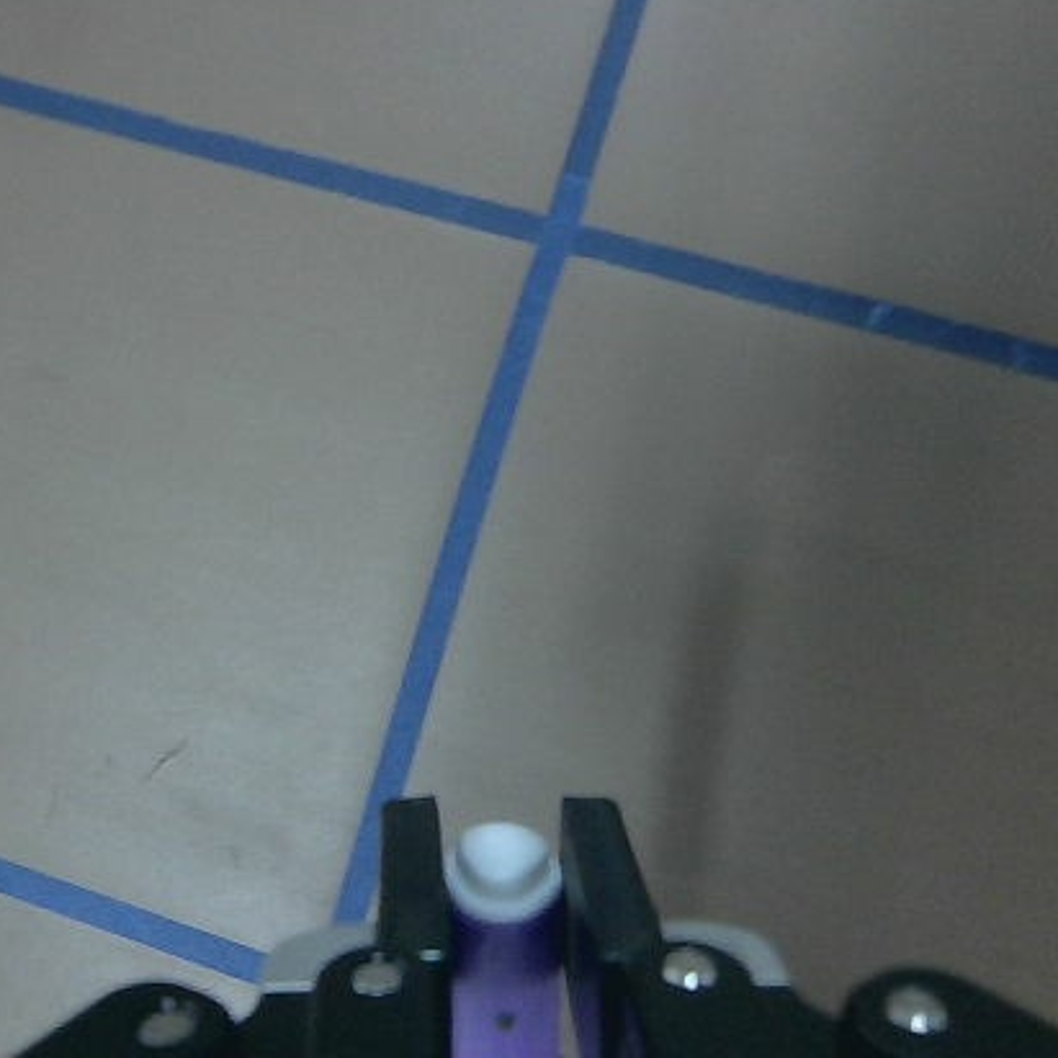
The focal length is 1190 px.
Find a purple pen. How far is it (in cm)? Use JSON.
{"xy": [498, 871], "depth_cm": 13.7}
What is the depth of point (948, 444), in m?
0.357
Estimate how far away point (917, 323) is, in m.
0.361
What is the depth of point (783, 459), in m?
0.362
